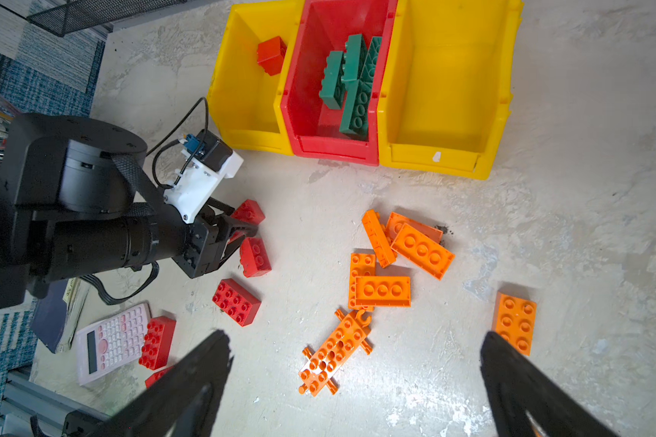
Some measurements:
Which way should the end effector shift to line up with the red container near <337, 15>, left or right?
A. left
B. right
A
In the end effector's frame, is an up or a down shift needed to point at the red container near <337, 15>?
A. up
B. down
A
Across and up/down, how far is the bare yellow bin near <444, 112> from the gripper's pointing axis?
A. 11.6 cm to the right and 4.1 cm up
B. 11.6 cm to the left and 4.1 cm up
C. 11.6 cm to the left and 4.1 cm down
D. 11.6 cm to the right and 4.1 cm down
A
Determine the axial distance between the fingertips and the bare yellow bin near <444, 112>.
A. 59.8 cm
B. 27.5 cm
B
